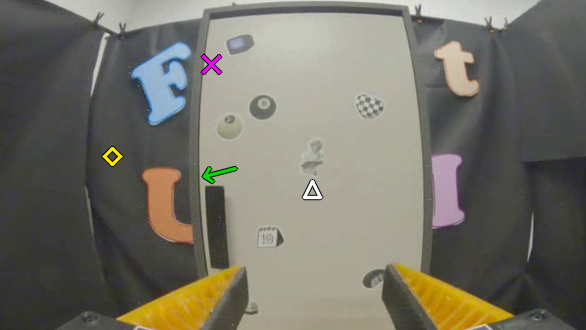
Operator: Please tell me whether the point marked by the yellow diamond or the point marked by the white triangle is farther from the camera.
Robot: the point marked by the yellow diamond
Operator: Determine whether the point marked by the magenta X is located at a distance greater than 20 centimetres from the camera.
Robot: yep
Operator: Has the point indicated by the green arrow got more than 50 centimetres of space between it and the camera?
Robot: nope
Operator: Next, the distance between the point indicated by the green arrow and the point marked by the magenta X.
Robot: 19.5 centimetres
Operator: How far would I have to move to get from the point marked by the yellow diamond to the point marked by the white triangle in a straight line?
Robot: 96.4 centimetres
